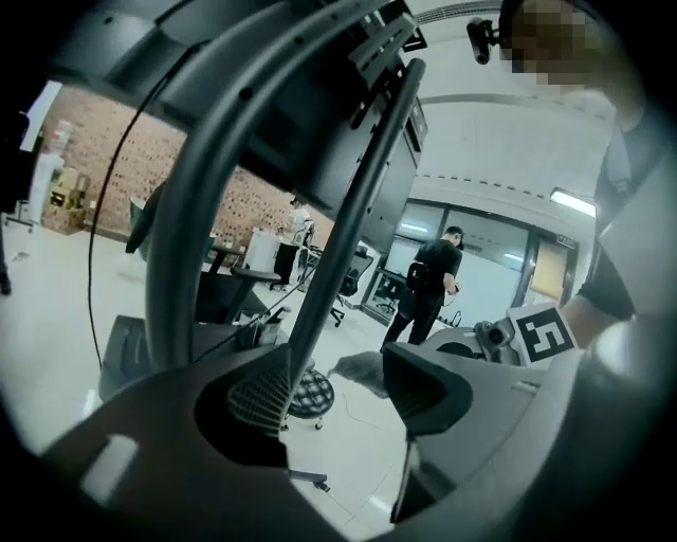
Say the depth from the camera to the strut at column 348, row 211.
0.8 ft
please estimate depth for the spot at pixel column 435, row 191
8.7 ft
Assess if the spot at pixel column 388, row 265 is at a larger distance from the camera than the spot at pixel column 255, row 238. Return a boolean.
true
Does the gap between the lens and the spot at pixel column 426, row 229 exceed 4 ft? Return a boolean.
true
